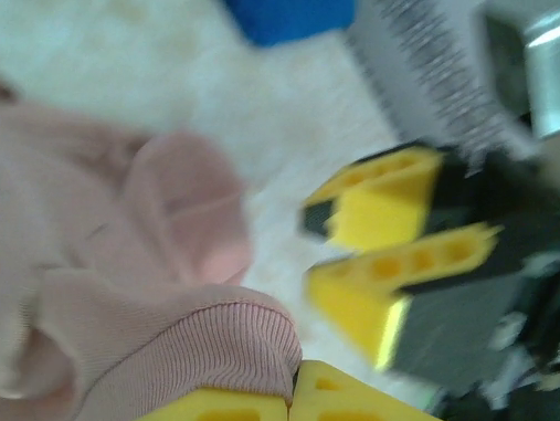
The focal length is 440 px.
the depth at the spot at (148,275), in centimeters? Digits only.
25.9
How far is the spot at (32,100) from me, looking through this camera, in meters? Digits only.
0.305
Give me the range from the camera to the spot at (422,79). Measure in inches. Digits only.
26.4
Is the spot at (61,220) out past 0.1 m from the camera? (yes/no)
yes
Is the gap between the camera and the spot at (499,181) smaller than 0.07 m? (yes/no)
no
